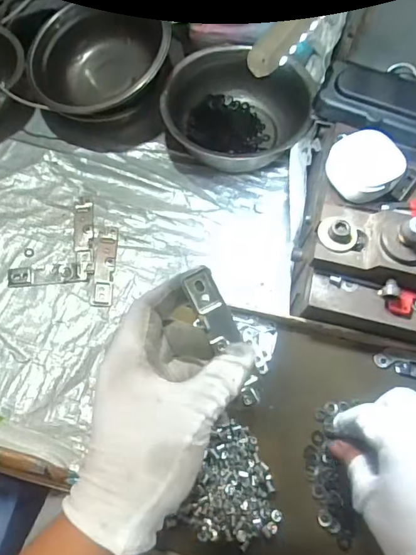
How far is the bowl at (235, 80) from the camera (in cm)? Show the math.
Endpoints: (159, 109), (310, 109)
True size ≈ 17.2 cm
Apparent size = 310 - 159 = 151 px
Focal length ≈ 450 px
Distance = focal length × true size / apparent size = 450 × 17.2 / 151 = 51.3 cm
